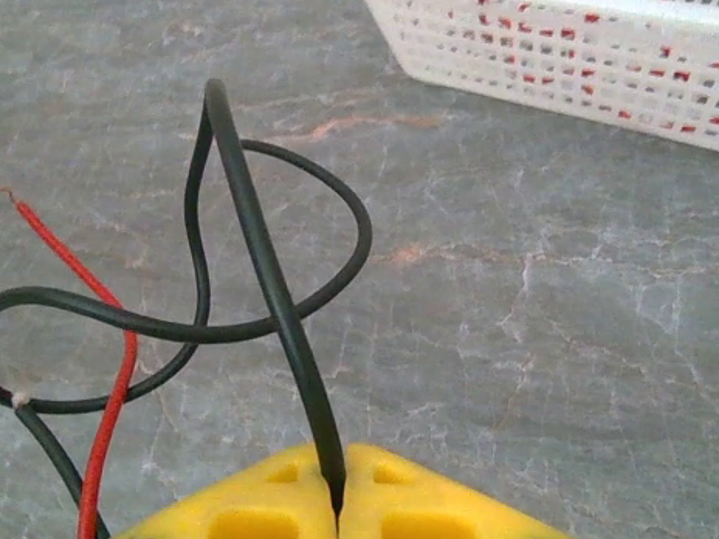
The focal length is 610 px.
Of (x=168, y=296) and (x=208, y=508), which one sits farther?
(x=168, y=296)

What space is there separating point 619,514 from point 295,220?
21.5cm

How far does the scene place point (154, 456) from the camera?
0.934ft

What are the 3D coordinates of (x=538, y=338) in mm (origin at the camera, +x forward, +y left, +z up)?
(288, -84, -32)

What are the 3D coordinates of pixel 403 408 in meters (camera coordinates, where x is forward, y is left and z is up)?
(0.280, -0.020, -0.063)

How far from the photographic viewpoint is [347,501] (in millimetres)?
74

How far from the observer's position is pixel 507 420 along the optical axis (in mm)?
270

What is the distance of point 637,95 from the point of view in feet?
0.99

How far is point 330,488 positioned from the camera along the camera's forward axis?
0.08 m

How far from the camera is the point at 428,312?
30.4cm

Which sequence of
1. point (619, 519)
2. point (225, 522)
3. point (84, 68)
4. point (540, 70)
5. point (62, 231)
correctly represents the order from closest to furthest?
point (225, 522) < point (619, 519) < point (540, 70) < point (62, 231) < point (84, 68)

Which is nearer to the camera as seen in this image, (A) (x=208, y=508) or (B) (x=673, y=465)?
(A) (x=208, y=508)

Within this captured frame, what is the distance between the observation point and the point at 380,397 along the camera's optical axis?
284mm

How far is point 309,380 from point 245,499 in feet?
0.05

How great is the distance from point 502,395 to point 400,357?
50 mm

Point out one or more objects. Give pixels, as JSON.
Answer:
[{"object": "black cable", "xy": [284, 301]}]

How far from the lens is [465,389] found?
28.0 centimetres

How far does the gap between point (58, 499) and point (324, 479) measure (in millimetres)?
255
